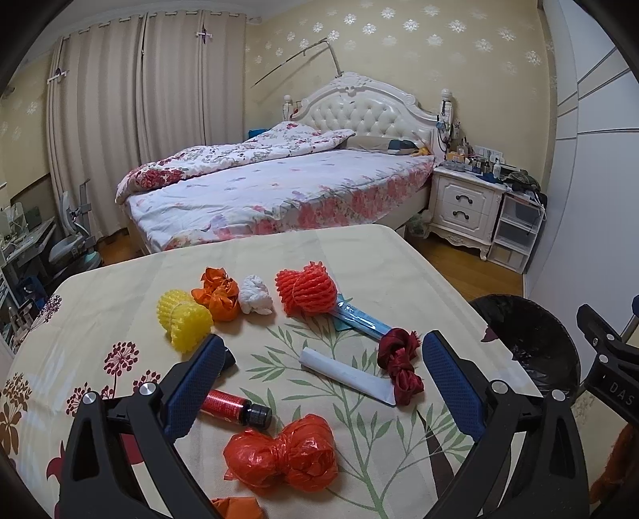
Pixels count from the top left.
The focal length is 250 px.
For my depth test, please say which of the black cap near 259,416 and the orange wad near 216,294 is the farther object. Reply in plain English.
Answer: The orange wad is the farther one.
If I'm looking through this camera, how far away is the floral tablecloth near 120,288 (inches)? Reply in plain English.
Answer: About 12.1 inches.
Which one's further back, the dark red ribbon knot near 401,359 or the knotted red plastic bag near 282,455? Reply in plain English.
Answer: The dark red ribbon knot is the more distant one.
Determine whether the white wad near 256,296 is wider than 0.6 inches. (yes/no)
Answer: Yes.
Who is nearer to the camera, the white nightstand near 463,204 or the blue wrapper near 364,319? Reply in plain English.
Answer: Should be the blue wrapper.
